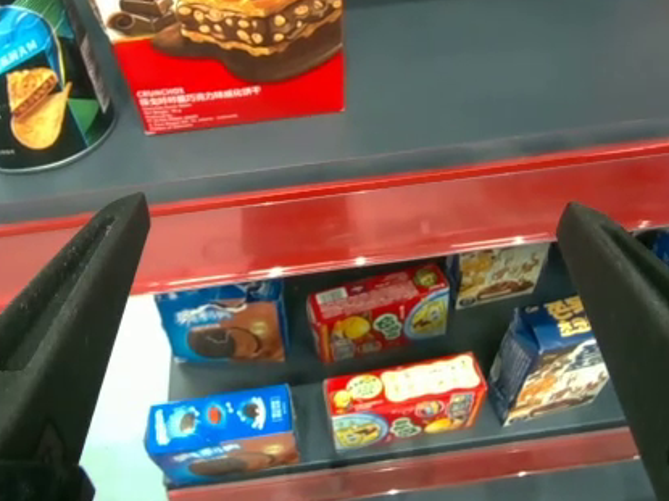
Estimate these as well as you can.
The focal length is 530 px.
Input: Camera distance of the waffle box at pixel (231, 31)? [cm]
Output: 21.3
Input: Estimate depth: pixel (477, 476). [cm]
Output: 55.3
Input: Is pixel (360, 419) more distant from the camera than 80 cm? (Y/N)
Output: N
